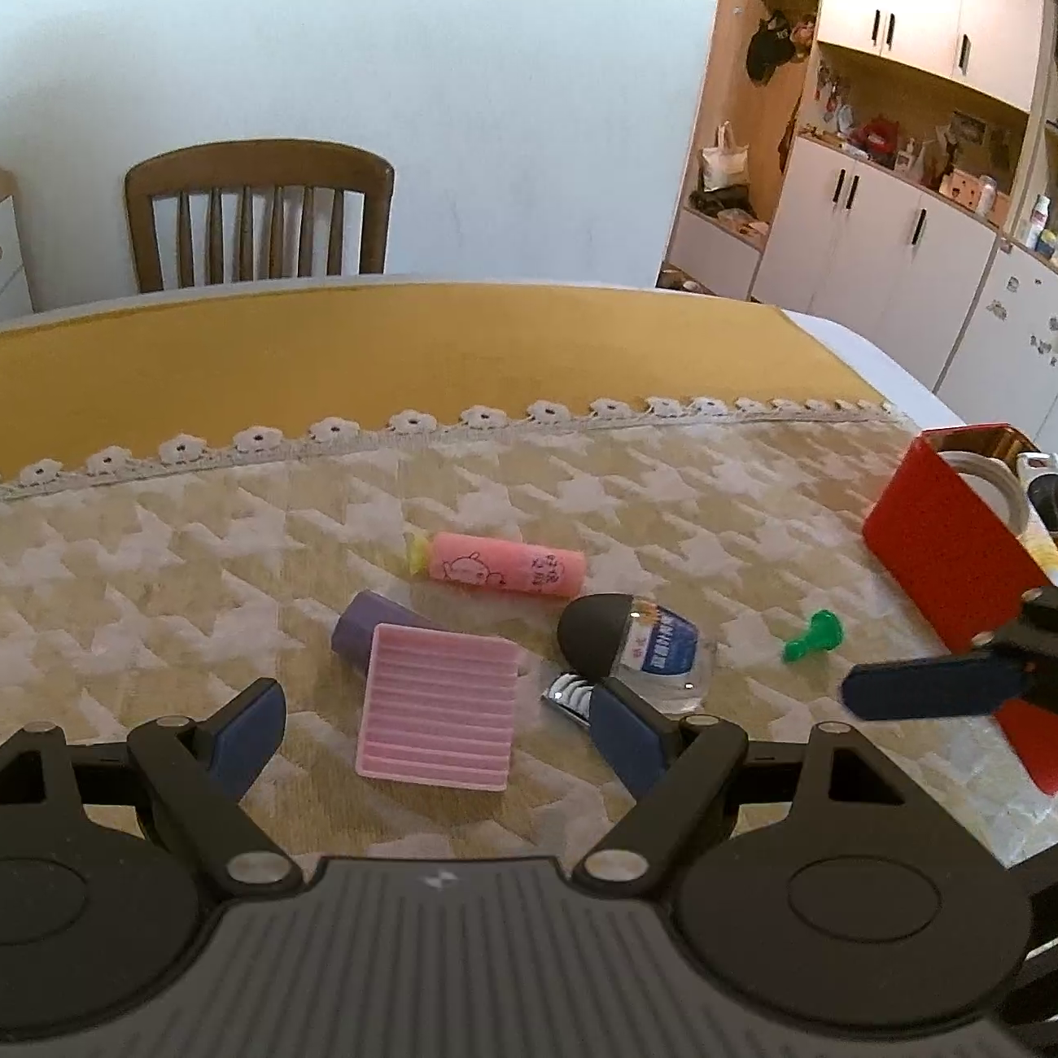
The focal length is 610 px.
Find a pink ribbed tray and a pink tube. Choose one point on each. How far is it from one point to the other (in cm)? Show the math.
Pink ribbed tray: at (442, 692), depth ≈ 16.0 cm
Pink tube: at (465, 560), depth ≈ 20.4 cm
Offset across the image ≈ 3.5 cm
Depth offset = 20.4 − 16.0 = 4.4 cm
Straight-line distance = √(offset across the image² + depth offset²) = √(3.5² + 4.4²) = 5.6 cm
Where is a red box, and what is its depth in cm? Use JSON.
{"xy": [962, 567], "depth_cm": 20.1}
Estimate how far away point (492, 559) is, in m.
0.204
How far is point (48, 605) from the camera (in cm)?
18.6
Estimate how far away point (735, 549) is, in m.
0.243
